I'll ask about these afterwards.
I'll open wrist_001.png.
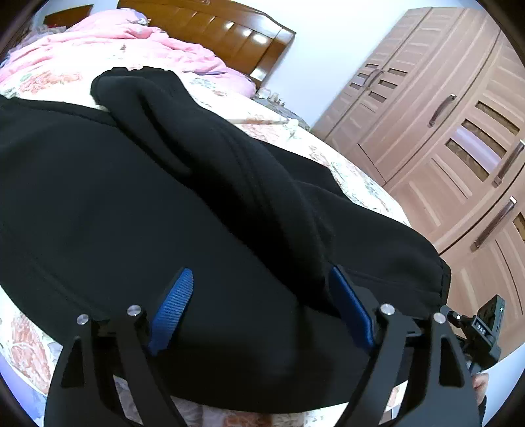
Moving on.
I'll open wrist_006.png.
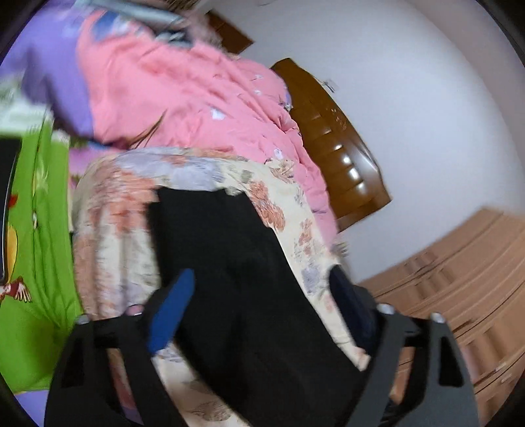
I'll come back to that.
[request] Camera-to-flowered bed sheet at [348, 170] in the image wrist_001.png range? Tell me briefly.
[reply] About 18.9 inches.
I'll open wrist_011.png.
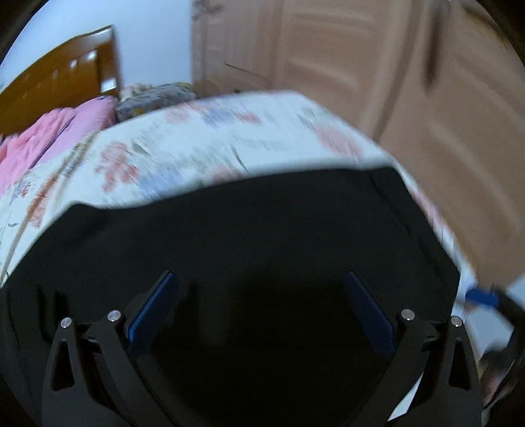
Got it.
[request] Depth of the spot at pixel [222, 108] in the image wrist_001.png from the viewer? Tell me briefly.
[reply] Roughly 13.1 inches.
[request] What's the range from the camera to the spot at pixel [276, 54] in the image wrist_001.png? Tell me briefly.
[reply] Estimated at 49.2 inches.
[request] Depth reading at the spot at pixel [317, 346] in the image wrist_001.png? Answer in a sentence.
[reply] The spot at pixel [317, 346] in the image wrist_001.png sits about 5.2 inches away.
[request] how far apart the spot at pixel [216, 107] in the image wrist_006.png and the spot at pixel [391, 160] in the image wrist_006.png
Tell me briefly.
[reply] roughly 69.0 inches
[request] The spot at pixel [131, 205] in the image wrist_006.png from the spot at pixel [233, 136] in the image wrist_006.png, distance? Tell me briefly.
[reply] The distance is about 16.7 inches.
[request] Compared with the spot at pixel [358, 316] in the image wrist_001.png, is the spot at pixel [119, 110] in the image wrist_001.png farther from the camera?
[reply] Yes.
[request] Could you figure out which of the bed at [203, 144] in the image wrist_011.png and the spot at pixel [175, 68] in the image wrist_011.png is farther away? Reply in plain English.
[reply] The spot at pixel [175, 68] in the image wrist_011.png, by depth.
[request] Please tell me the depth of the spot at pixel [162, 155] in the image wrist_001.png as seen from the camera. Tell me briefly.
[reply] It's about 6.7 inches away.
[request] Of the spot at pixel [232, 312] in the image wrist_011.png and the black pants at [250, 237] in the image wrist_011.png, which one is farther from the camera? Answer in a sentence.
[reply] The black pants at [250, 237] in the image wrist_011.png is farther.
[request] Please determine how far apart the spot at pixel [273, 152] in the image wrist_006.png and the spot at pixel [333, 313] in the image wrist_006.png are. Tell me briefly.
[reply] 21.5 inches or so.
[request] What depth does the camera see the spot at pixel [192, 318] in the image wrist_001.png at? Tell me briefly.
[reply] Looks like 4.3 inches.
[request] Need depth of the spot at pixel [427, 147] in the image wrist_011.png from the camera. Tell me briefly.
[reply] Approximately 9.5 inches.
